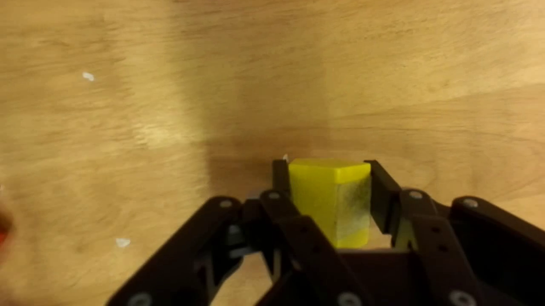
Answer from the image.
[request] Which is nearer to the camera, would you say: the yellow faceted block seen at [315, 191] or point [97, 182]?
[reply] the yellow faceted block seen at [315, 191]
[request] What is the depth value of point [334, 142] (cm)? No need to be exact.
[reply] about 19 centimetres
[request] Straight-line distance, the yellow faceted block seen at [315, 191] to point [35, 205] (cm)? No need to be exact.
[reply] about 16 centimetres
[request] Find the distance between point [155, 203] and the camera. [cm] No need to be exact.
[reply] about 19 centimetres
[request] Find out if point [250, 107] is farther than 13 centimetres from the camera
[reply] yep
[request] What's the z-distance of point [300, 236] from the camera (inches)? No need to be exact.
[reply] about 4 inches
